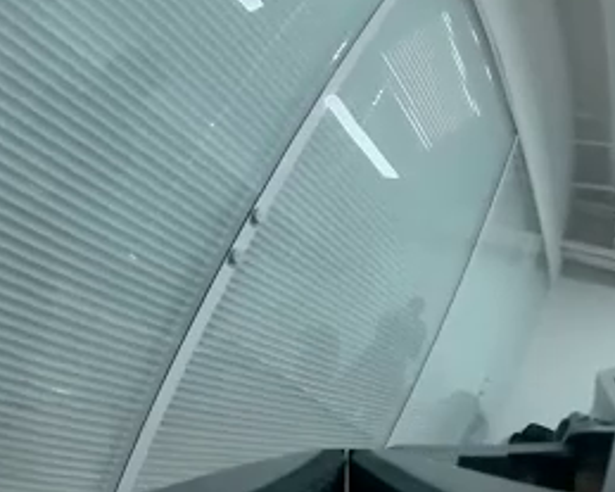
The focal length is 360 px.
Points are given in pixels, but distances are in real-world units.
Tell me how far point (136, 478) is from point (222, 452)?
243 millimetres

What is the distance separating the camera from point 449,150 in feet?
4.677

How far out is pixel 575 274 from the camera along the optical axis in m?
3.337

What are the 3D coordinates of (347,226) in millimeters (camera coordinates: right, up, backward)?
(121, 58, -1071)

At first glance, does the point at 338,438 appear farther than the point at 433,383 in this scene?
No

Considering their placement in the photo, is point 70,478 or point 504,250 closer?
point 70,478

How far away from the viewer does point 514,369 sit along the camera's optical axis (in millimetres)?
3016

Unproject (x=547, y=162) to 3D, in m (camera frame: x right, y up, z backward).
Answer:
(1.843, 0.672, -2.406)

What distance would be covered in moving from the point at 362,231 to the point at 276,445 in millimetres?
730

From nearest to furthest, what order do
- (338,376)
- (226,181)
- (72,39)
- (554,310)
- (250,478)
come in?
(250,478) → (72,39) → (226,181) → (338,376) → (554,310)

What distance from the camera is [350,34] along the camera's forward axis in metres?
0.918

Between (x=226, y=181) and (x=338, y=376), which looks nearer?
(x=226, y=181)

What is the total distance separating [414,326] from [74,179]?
4.421 feet

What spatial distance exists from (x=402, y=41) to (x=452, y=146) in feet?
1.719

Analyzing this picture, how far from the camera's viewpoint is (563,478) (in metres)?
0.128

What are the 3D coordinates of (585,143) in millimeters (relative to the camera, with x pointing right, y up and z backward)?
(2715, 1056, -2902)

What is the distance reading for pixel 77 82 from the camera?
0.546 meters

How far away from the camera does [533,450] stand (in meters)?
0.136

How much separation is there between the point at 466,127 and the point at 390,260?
2.503ft

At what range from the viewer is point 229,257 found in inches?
31.74

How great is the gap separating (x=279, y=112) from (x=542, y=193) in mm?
2497

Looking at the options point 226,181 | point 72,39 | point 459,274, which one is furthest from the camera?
point 459,274

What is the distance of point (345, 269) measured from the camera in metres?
1.101
